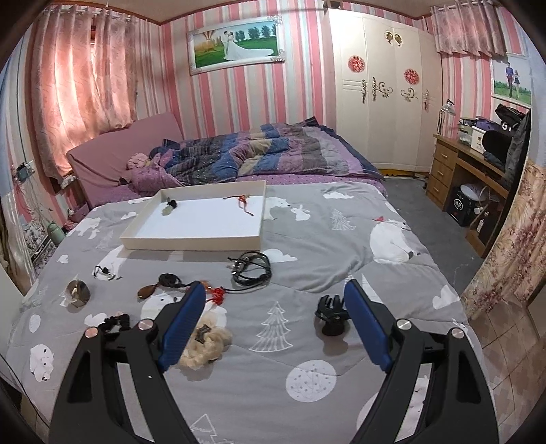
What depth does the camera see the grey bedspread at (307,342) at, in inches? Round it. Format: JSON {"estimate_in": 9}
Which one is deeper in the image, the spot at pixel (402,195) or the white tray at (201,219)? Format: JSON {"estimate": "spot at pixel (402,195)"}
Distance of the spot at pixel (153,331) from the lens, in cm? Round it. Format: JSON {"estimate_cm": 6}
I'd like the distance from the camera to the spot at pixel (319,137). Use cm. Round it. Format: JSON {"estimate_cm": 196}
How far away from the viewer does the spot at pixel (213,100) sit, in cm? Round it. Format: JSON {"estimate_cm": 255}
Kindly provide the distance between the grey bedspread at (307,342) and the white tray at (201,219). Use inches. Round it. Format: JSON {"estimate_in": 14}
